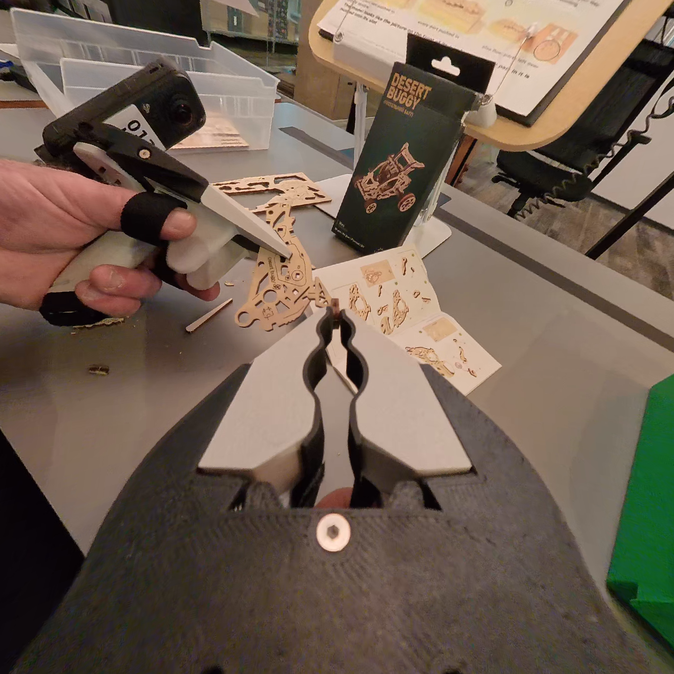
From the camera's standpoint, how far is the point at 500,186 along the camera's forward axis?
297.7 centimetres

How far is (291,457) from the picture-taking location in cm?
6.7

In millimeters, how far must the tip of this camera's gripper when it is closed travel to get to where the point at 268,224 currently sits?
92

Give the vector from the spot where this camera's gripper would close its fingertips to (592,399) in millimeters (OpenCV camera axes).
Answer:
(272, 82, 149)

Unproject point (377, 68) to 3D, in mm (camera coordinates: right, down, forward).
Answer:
(46, -304, 320)

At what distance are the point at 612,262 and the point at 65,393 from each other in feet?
11.199

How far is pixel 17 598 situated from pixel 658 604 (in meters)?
0.324

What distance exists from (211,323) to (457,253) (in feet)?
1.225

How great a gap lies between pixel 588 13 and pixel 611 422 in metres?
0.397

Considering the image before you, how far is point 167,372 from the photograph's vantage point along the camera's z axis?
21.8cm

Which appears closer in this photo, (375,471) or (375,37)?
(375,471)

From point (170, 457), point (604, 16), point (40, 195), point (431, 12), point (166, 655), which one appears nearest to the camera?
point (166, 655)

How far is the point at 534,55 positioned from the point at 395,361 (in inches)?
15.07

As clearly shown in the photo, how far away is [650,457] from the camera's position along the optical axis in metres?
0.246

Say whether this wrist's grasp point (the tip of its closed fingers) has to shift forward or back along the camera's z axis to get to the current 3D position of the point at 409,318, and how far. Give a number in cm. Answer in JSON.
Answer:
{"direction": "forward", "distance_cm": 15.6}

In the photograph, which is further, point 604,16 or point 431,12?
point 431,12

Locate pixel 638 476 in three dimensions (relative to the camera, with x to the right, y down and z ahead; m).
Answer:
(0.256, 0.119, 0.241)

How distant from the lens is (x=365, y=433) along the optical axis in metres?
0.072

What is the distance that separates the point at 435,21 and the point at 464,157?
240.4 cm

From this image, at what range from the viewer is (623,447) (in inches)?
10.65

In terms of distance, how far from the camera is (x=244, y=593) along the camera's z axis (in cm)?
4.3

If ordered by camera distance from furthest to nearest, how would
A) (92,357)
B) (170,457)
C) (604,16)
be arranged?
(604,16) > (92,357) > (170,457)

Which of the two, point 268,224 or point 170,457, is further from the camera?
point 268,224

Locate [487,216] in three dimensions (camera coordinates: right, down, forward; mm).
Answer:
(300, -241, 566)

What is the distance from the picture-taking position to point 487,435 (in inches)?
2.81

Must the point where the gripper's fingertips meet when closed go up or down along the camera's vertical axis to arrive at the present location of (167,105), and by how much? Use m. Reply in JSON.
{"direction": "up", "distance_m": 0.163}

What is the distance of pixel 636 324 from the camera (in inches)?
16.71
